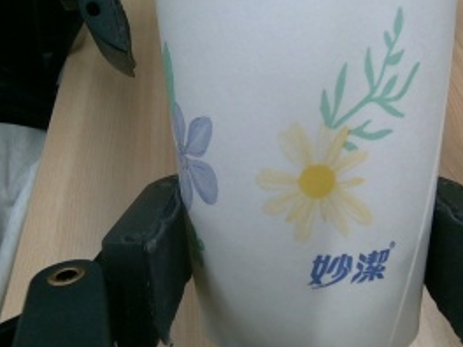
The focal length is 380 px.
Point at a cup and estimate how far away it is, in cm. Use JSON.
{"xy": [307, 53], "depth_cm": 5.8}
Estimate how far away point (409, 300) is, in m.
0.079
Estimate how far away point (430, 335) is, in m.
0.188
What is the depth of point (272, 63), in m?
0.059
